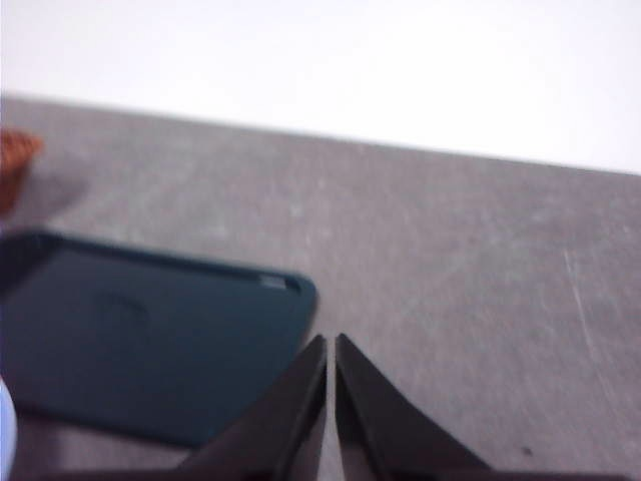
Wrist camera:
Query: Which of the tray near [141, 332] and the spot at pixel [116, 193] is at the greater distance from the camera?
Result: the spot at pixel [116, 193]
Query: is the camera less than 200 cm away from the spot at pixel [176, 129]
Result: yes
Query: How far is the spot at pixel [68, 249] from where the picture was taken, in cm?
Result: approx. 38.0 cm
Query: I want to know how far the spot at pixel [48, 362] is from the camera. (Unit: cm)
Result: approx. 27.5 cm
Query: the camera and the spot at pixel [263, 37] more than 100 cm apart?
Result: no
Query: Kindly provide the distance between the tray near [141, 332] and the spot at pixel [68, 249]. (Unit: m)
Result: approx. 0.131 m
